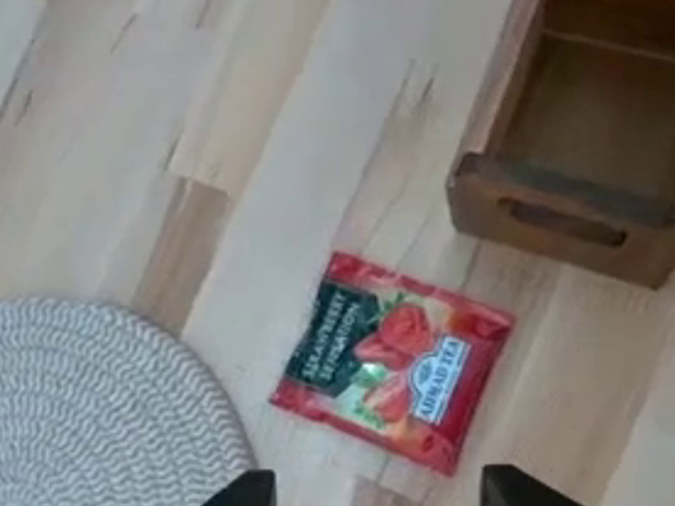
Q1. If the white woven disc were shoved to the right across the picture, would it head toward the edge or the middle?
A1. the middle

Q2. To increase the gap between the red sachet at (390,365) and the white woven disc by moving only the red sachet at (390,365), do I sweep it left or right in the image?
A2. right

